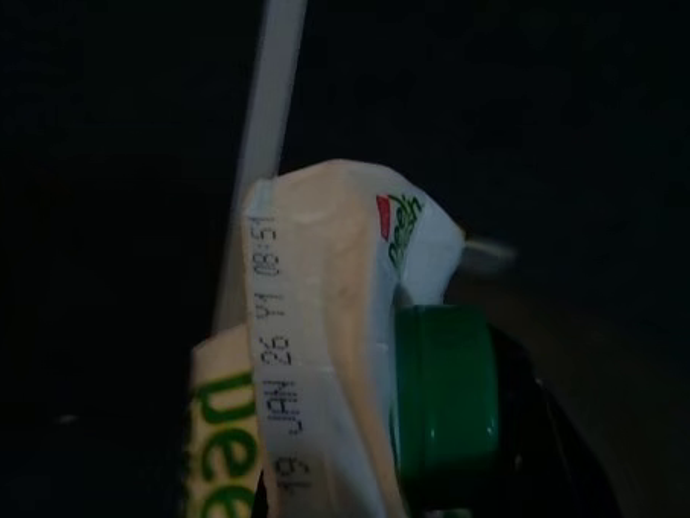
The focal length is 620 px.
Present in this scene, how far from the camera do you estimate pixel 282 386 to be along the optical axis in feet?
0.23

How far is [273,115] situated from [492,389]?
1.766 ft

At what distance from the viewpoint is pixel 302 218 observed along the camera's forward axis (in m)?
0.08

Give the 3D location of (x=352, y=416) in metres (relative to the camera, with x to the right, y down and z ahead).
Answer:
(0.001, 0.018, 0.068)

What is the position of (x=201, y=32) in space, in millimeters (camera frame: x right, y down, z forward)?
(-128, -202, 564)

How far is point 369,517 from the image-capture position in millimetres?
63

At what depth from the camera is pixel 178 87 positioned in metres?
0.56

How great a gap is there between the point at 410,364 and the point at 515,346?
0.053 feet

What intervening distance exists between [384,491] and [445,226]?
5.5 centimetres

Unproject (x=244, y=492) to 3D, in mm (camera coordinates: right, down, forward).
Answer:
(-15, 34, 89)

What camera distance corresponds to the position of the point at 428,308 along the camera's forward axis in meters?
0.08

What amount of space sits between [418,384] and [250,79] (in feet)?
1.78

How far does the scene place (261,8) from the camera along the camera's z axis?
0.57 meters

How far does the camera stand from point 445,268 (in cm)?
10.6

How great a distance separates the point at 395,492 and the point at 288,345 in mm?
20

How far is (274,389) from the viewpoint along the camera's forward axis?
6.9cm

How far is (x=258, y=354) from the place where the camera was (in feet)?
0.23
